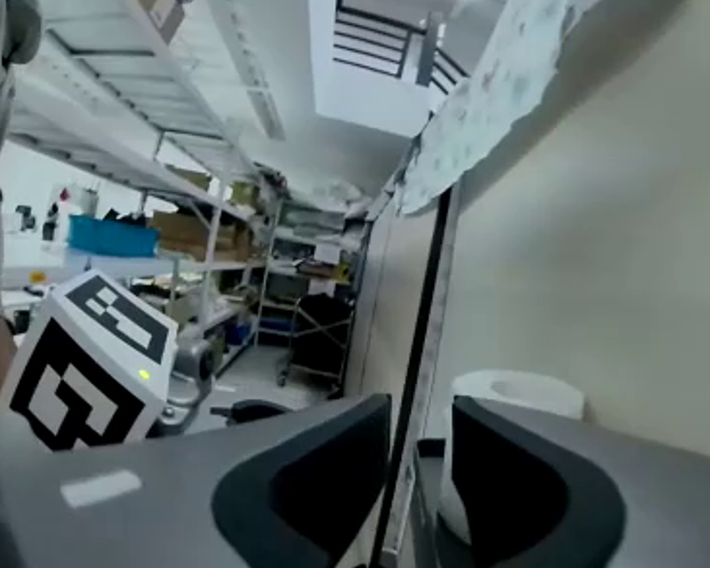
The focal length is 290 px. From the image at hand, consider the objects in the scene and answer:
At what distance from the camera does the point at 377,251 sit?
193.9 cm

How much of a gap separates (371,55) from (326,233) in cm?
204.7

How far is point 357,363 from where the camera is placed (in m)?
1.899

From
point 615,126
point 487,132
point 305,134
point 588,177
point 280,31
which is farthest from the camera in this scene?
point 305,134

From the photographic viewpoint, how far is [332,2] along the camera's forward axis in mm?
1587

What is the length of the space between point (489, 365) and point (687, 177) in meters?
0.327

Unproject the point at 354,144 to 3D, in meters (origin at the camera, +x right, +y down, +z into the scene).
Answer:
(-0.051, -1.401, 2.798)

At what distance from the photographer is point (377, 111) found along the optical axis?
7.836 feet

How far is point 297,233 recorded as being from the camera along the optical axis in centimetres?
348.1

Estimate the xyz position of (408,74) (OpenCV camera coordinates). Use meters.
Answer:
(0.479, -2.252, 2.668)

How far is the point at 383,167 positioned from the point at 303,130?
957 mm

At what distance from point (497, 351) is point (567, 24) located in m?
0.365

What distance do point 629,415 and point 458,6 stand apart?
16.541 ft

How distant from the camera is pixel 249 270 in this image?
2.941 metres

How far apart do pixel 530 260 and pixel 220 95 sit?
3.562m

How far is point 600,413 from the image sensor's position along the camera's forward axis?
0.477 ft

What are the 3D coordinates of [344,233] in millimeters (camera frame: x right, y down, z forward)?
(-135, -593, 3479)

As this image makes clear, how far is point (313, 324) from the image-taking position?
2612mm

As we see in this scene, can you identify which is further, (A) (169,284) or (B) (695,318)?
(A) (169,284)

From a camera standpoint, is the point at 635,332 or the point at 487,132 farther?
the point at 487,132

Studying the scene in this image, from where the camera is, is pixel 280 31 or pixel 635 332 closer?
pixel 635 332

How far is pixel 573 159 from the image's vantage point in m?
0.209

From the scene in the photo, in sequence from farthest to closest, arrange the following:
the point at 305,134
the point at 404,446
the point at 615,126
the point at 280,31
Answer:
1. the point at 305,134
2. the point at 280,31
3. the point at 404,446
4. the point at 615,126
